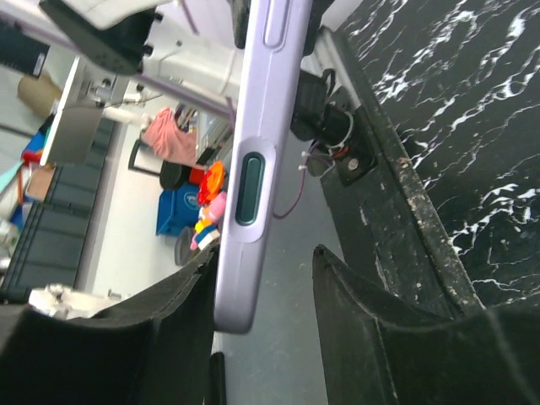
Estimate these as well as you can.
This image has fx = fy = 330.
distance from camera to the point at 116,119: 1387 millimetres
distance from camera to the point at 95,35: 362 millimetres
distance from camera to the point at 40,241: 1975 millimetres
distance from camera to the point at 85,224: 2199 millimetres
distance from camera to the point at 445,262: 372 millimetres
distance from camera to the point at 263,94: 72 millimetres
